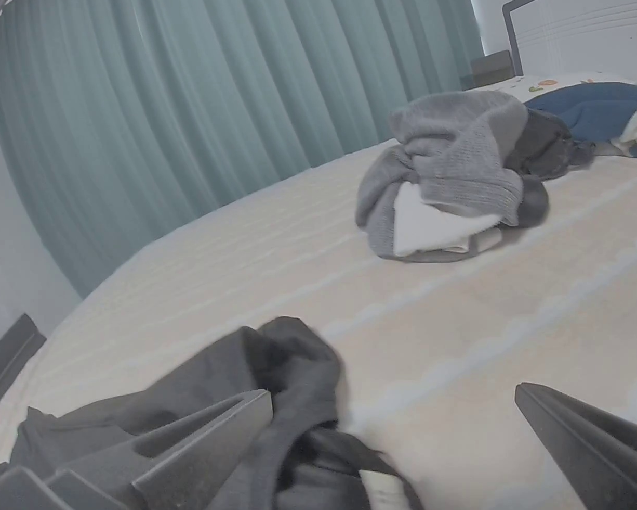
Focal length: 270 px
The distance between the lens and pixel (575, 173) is 239 millimetres.
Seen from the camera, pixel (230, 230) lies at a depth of 674 millimetres.
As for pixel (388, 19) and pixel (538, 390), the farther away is pixel (388, 19).
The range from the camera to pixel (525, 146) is 251 millimetres.
